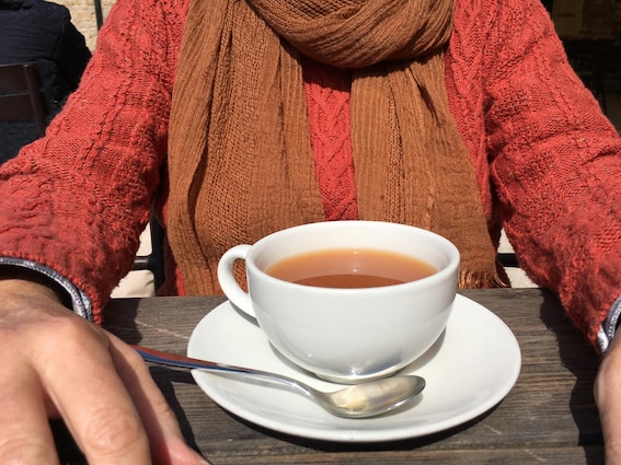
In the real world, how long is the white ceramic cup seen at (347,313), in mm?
That's around 107 millimetres.

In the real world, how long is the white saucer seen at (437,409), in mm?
That's around 156 millimetres.

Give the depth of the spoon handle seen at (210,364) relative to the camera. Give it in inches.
15.7 inches, roughly.

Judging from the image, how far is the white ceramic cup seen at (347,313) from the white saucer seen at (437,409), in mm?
Looks like 61 millimetres.

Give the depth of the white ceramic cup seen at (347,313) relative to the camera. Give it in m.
0.371 metres from the camera.

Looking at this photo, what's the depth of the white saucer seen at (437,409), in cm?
Close to 37.5 centimetres.

